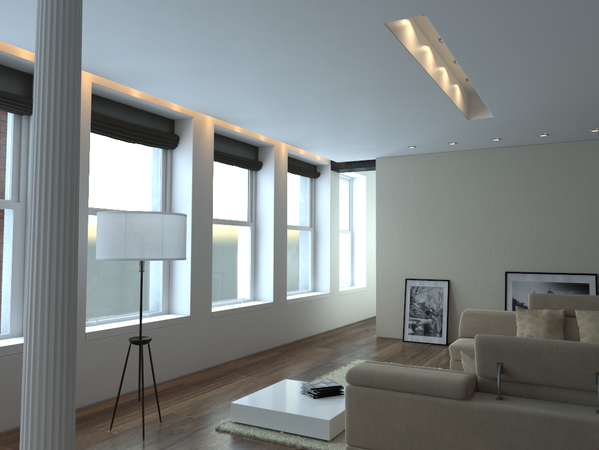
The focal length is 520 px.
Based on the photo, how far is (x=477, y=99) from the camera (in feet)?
20.2

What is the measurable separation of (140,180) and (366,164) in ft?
14.6

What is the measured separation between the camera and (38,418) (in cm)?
178

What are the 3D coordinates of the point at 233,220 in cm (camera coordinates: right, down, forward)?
(-95, -6, 741)

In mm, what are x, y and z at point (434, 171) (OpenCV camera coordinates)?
(2156, -852, 8259)

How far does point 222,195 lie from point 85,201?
2.61 m

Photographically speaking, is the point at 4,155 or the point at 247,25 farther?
the point at 4,155

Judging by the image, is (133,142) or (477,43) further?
(133,142)

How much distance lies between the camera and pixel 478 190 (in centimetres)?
792

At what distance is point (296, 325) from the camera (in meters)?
8.23

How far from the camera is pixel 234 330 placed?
22.2 ft

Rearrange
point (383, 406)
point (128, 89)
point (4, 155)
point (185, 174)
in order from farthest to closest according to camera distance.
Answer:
1. point (185, 174)
2. point (128, 89)
3. point (4, 155)
4. point (383, 406)

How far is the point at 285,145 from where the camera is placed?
26.3ft

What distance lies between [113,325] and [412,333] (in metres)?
4.74

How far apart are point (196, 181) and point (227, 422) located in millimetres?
2905

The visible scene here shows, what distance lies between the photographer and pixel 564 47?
397 centimetres

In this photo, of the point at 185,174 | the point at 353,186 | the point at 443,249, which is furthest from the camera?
the point at 353,186

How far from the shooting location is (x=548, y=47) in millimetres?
3967

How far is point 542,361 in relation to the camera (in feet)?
9.57

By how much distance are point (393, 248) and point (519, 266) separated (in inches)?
76.2

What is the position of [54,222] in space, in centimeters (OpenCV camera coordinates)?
(-87, -1, 183)

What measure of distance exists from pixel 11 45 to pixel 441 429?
14.0ft

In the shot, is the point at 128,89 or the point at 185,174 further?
the point at 185,174
